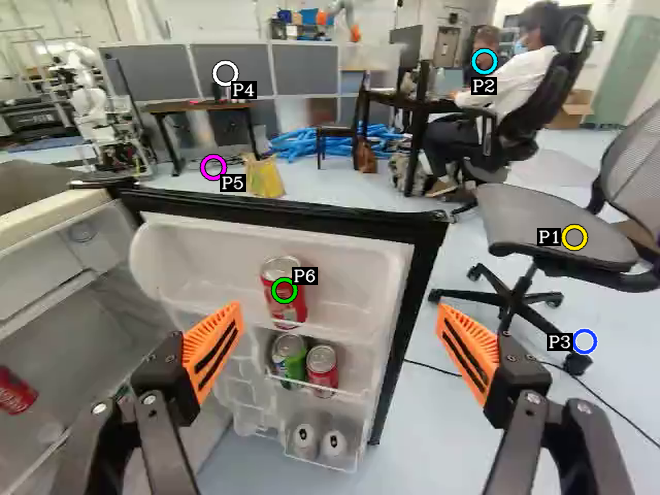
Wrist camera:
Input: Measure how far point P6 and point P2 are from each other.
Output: I'd say 2.67 m.
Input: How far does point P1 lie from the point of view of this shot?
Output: Roughly 0.74 m from the viewpoint.
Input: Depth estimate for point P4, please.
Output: 2.69 m from the camera.
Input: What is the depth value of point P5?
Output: 2.90 m from the camera.
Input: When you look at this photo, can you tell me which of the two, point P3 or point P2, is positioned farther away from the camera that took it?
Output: Point P2 is deeper.
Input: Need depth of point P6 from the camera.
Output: Estimated at 0.33 m.
